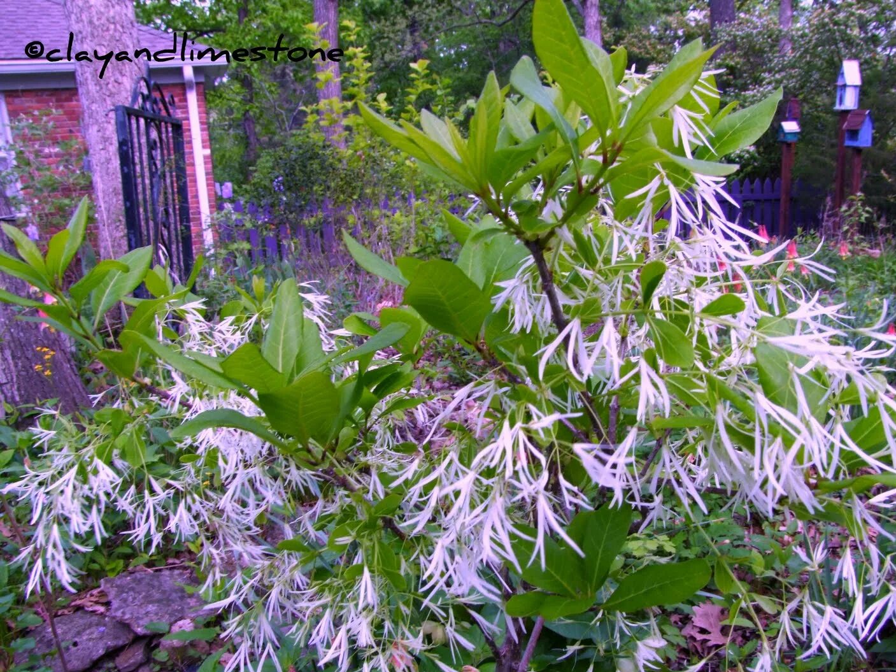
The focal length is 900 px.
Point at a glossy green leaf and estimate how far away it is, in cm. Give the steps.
Pixel: (177, 360)
Edges: (120, 332), (237, 388)
Size in pixels = √((237 - 120)² + (388 - 332)²) = 130 px
Real size ≈ 12.3 cm
Depth = focal length · real size / size in pixels = 900 · 12.3 / 130 = 85.2 cm
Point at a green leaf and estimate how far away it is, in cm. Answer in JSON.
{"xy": [894, 482], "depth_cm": 79.3}
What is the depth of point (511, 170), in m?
0.81
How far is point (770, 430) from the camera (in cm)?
81.0
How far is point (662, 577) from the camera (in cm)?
86.4
